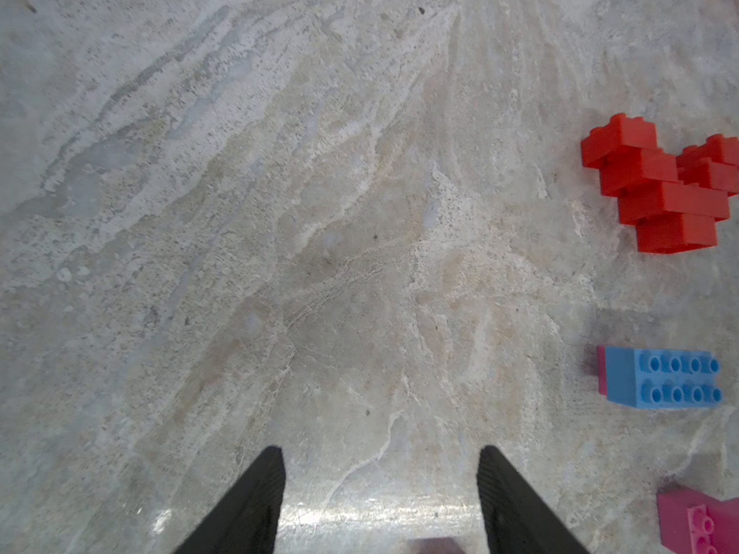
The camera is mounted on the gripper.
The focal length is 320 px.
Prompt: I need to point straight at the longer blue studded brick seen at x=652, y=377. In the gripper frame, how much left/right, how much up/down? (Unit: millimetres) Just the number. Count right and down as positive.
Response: (158, 44)

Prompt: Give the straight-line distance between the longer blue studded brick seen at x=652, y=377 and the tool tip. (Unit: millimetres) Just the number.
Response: 182

